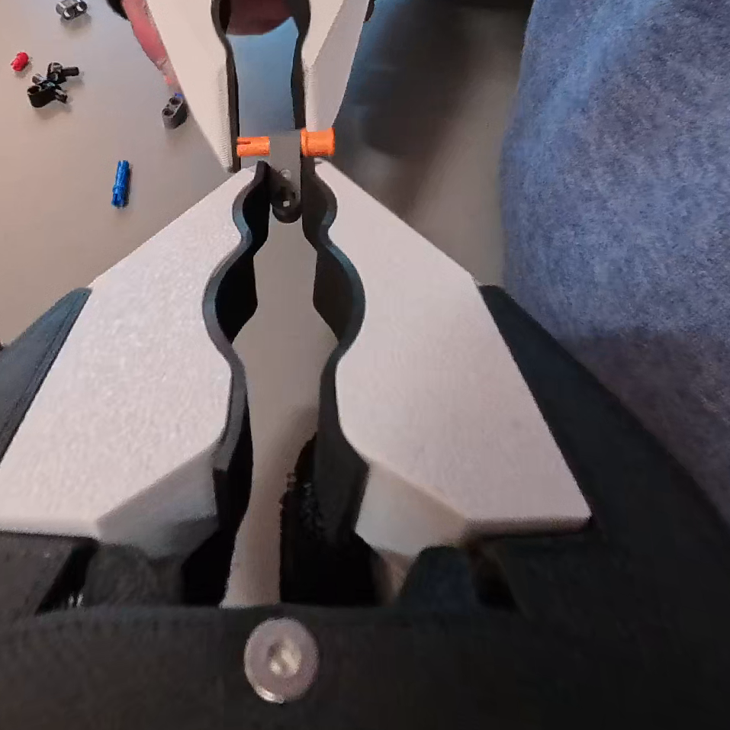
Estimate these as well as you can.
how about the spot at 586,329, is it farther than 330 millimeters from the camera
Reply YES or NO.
NO
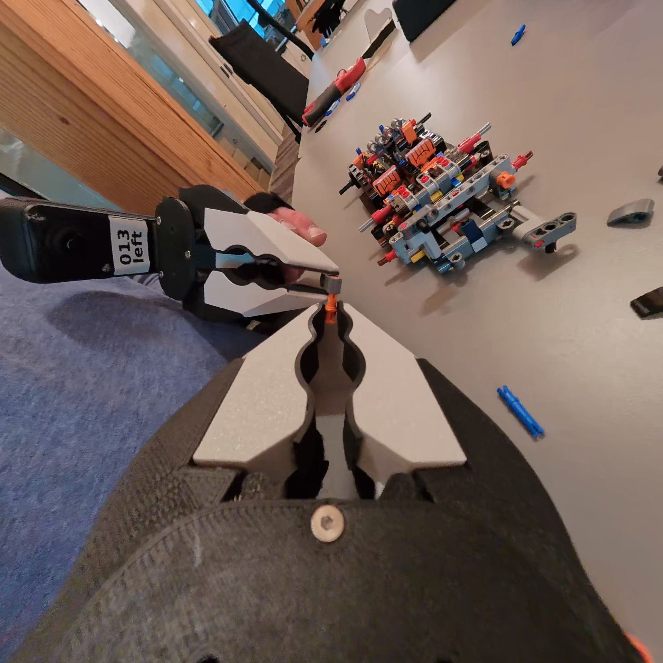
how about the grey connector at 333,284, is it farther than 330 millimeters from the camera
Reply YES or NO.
NO
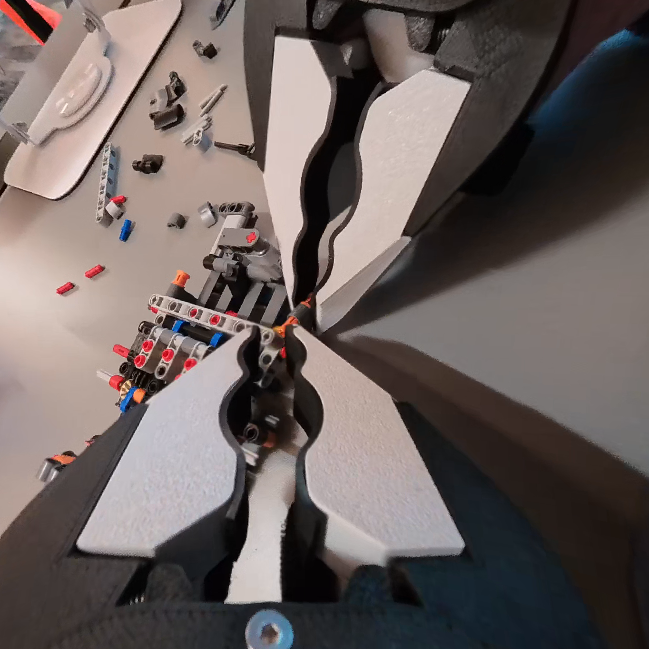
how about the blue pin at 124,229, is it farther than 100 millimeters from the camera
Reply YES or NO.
YES
